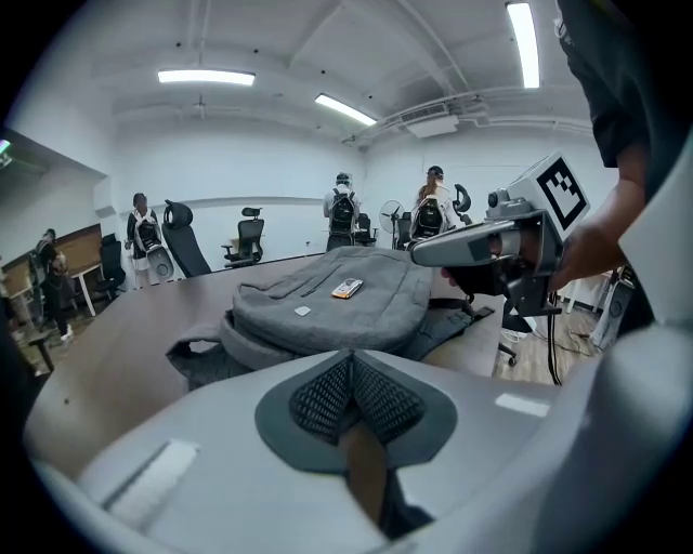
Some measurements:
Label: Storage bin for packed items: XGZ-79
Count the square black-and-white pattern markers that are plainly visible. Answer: There is one square black-and-white pattern marker plainly visible.
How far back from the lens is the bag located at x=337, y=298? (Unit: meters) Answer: 0.31
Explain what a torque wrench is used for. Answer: A torque wrench is used to tighten a bolt or nut to a specific torque.
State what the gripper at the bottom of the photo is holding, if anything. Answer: Nothing
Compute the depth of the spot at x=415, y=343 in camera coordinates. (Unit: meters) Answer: 0.21
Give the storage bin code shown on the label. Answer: The storage bin code is XGZ-79.
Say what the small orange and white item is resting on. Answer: The small orange and white item is resting on a grey backpack.
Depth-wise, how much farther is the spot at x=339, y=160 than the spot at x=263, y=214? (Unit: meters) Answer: 0.63
